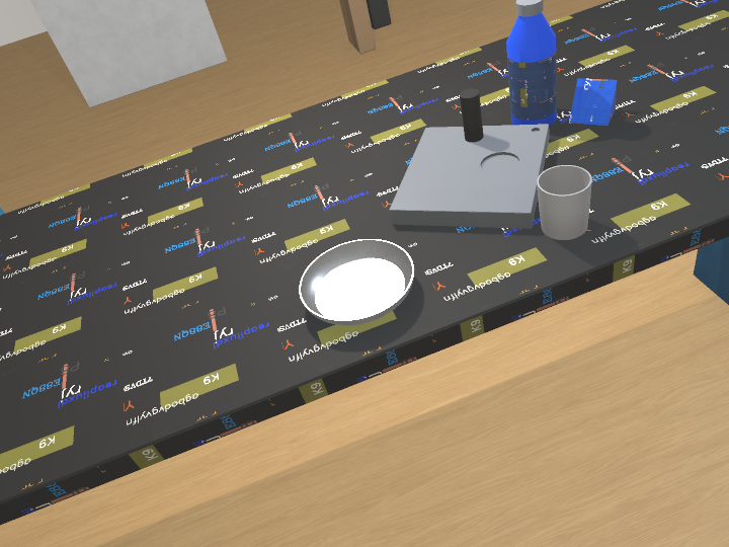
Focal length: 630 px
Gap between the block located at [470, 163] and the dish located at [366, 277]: 5.2 cm
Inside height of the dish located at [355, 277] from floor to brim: 1.7 cm
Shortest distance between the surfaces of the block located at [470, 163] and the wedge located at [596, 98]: 4.2 cm
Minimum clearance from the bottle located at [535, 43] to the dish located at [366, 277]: 27.2 cm
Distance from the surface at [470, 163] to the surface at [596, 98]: 19.0 cm
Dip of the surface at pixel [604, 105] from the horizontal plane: 48 degrees
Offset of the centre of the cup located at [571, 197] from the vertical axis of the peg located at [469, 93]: 18.4 cm
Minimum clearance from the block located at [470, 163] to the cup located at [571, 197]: 0.8 cm
